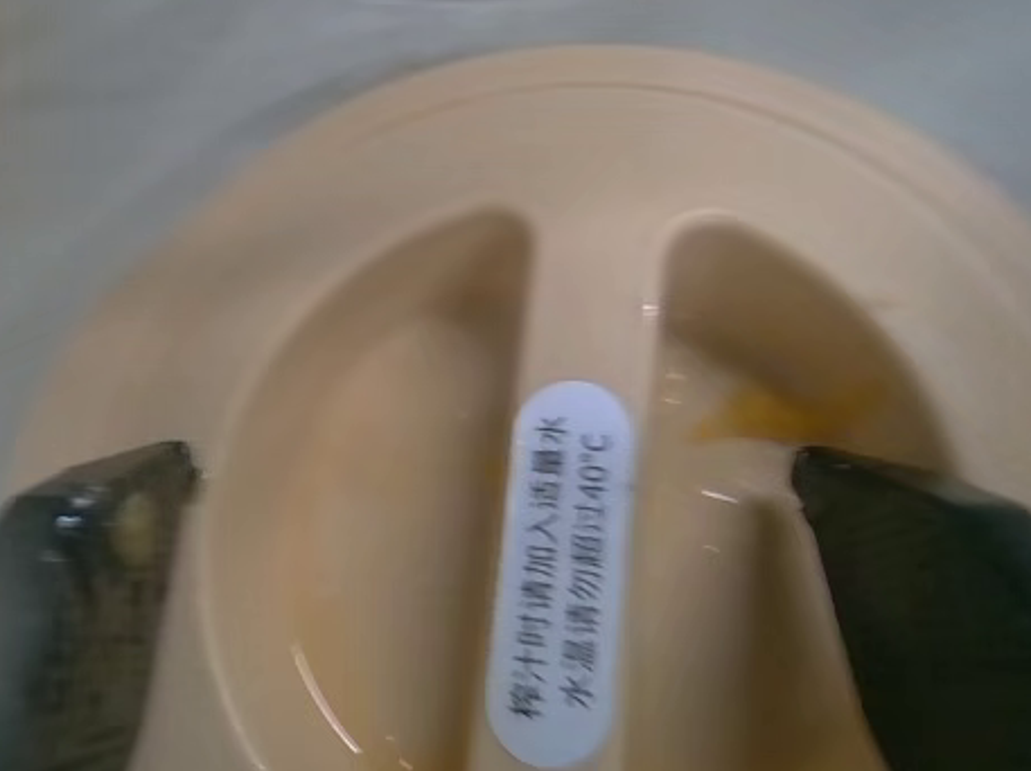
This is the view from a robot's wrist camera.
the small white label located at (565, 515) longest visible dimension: 4 centimeters.
